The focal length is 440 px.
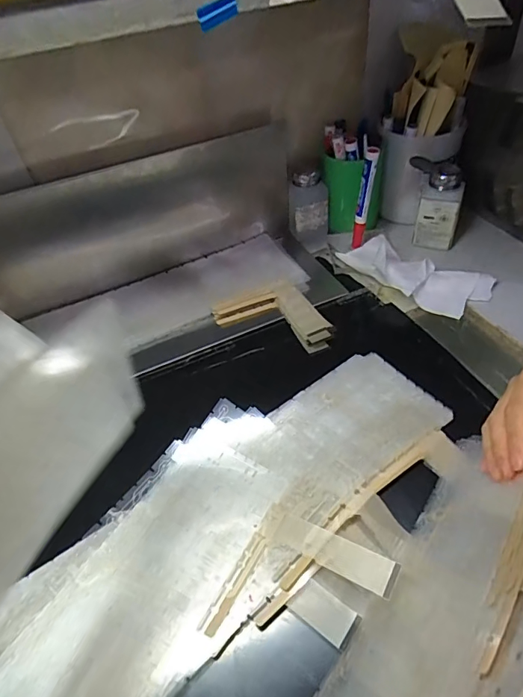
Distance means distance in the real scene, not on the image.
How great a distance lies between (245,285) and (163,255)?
5.08 inches

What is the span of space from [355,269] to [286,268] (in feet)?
0.313

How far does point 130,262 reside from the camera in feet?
2.025

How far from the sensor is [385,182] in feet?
2.099

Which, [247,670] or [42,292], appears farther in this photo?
[42,292]

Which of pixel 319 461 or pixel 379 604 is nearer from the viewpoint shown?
pixel 379 604

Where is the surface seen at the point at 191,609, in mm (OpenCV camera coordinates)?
(-53, 197, 335)

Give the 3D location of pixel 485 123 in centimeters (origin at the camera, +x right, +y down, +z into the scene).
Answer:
(28.7, -28.9, 57.0)

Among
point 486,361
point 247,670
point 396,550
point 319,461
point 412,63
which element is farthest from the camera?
point 412,63

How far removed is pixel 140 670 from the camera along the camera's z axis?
0.312 m

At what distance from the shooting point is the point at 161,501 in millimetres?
397

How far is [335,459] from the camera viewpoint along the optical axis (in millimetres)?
408

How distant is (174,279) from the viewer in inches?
25.10

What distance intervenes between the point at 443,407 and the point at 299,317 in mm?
201

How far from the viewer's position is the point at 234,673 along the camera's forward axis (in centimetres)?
30.9

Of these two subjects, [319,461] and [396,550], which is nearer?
[396,550]

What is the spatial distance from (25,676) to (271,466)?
0.237m

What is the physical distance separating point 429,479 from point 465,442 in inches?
1.92

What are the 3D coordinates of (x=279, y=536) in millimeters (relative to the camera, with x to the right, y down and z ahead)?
(15, 155, 365)

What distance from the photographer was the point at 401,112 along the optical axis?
0.599m

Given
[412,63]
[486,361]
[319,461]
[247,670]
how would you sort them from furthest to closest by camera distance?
[412,63], [486,361], [319,461], [247,670]

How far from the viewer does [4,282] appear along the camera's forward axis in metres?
0.558

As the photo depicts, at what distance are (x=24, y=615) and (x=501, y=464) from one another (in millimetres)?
380
